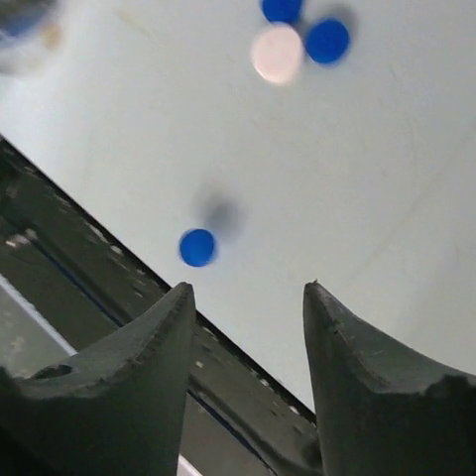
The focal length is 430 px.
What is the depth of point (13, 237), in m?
0.433
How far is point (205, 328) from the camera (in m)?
0.375
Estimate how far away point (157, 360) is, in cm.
9.7
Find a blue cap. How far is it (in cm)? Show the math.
Pixel: (328, 39)
Opposite edges: (313, 26), (342, 55)
Size in pixels = sqrt((342 - 313)^2 + (55 - 26)^2) = 41 px
True size: about 2.9 cm
Depth = focal length * true size / size in pixels = 430 * 2.9 / 41 = 30.4 cm
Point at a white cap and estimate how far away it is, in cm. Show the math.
Pixel: (276, 45)
Opposite edges: (251, 53), (303, 53)
Size in pixels = 303 - 251 = 52 px
True size: about 3.9 cm
Depth = focal length * true size / size in pixels = 430 * 3.9 / 52 = 32.2 cm
